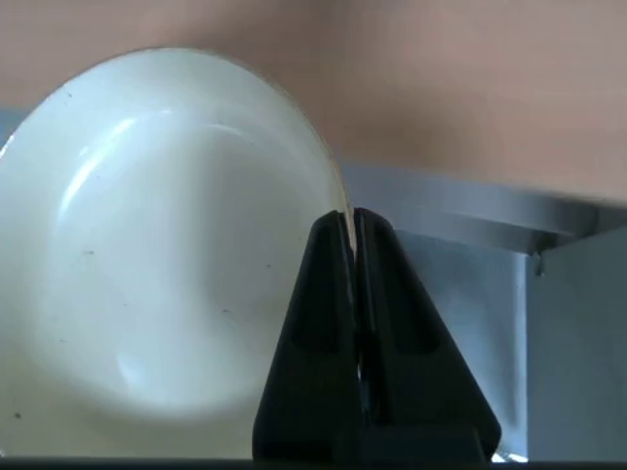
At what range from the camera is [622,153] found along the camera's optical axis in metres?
0.197

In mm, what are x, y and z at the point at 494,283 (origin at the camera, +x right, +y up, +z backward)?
(388, -105, -904)

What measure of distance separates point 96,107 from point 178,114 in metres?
0.032

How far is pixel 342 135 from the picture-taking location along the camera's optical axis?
0.234m

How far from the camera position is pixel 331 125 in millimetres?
237

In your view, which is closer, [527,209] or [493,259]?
[527,209]

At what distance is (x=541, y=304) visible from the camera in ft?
2.281

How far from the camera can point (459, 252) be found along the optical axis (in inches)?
36.08

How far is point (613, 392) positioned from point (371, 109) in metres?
0.366

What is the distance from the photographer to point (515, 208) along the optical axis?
540 millimetres

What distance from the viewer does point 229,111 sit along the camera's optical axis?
15.4 cm

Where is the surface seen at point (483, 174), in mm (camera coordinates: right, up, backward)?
(85, 30, -211)

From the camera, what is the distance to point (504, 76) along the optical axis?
21.8cm

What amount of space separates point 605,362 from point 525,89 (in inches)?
13.25

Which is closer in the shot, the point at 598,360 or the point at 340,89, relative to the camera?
the point at 340,89

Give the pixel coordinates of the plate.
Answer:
[137, 248]

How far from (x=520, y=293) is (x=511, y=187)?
77.4 centimetres

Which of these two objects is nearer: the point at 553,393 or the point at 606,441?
the point at 606,441
